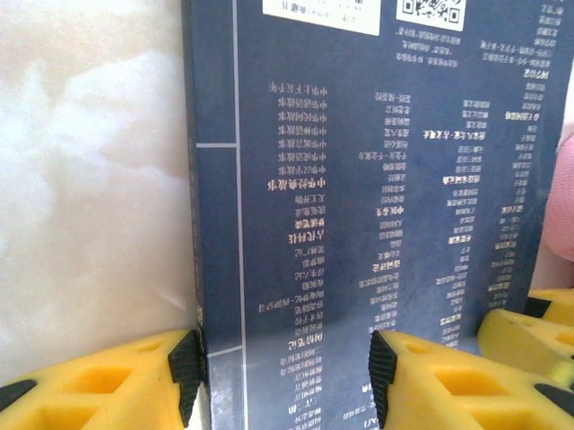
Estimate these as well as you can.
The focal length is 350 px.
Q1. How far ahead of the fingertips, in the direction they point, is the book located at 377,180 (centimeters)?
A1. Counting only the direction the gripper points, the book located at 377,180 is ahead of the jaw tips by 2.4 cm.

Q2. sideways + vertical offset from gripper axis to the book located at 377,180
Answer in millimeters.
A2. Aligning the claw with the book located at 377,180 in the end effector's frame takes 26 mm to the right and 38 mm up.

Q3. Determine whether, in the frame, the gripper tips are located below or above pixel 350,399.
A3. The gripper tips appear above pixel 350,399 in the frame.

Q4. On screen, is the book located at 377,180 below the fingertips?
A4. No.

